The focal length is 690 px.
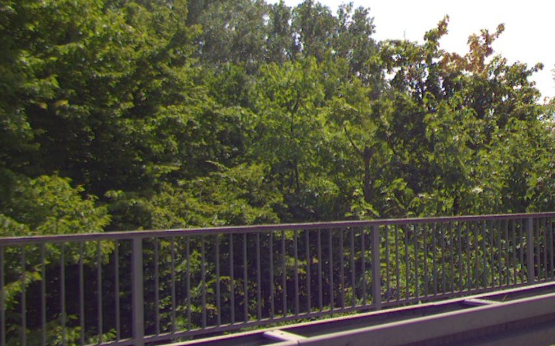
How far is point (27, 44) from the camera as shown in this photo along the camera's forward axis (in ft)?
33.6

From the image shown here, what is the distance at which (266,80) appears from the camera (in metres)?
14.5

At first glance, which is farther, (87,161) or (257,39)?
(257,39)

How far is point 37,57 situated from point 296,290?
7.18 metres

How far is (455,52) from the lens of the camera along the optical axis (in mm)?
15399

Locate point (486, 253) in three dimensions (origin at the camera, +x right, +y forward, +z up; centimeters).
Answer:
(304, 968, -113)

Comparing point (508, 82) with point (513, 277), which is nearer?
point (513, 277)

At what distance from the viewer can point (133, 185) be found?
11760 mm

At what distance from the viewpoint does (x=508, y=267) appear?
919 centimetres

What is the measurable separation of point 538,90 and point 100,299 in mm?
9647

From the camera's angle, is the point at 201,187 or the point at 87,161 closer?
the point at 87,161

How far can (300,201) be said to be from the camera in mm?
13875

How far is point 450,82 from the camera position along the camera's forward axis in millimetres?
15444

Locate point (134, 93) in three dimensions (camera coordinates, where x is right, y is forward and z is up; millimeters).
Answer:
(-2589, 13547, 1436)

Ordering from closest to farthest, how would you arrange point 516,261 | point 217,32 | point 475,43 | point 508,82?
1. point 516,261
2. point 475,43
3. point 508,82
4. point 217,32

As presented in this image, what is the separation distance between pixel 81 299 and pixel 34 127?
2.49m

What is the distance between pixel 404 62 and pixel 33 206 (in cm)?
872

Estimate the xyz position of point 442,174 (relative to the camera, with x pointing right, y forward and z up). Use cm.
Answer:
(247, 1006, -2)

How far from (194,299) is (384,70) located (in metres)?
6.18

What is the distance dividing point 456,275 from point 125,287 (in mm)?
4925

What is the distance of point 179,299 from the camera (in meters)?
11.7

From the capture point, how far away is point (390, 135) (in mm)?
15202

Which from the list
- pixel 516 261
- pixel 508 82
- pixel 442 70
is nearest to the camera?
pixel 516 261
